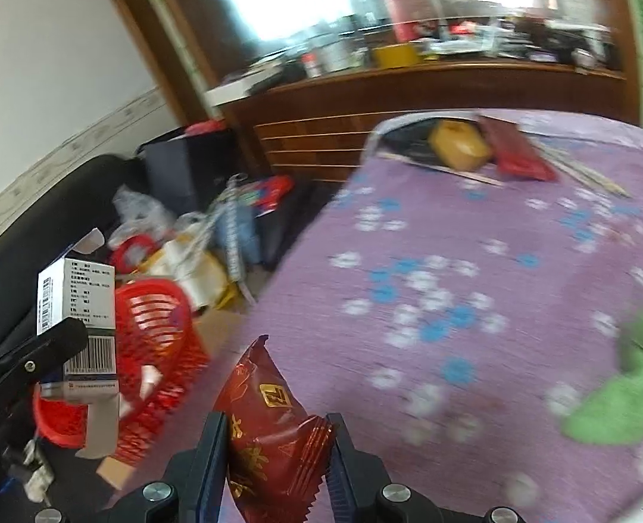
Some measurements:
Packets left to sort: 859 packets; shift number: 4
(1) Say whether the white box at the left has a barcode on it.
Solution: Yes, the white box has a barcode on it.
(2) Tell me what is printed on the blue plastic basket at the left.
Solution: The plastic basket at the left is red, not blue, and no printing can be made out on it.
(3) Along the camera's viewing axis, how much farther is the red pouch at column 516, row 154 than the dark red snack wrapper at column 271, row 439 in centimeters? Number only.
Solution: 31
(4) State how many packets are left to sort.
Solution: There are 859 packets left to sort.
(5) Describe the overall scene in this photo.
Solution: A gripper holds a shiny red packet beside a surface covered with purple floral fabric. To the left are a red plastic basket, a white box and a pile of assorted items, while a wooden unit with a cluttered ledge and a mirror-like panel stands at the back.
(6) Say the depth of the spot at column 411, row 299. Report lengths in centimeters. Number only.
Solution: 30
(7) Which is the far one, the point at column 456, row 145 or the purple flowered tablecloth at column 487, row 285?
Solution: point at column 456, row 145
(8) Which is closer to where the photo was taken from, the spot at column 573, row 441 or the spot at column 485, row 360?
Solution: spot at column 573, row 441
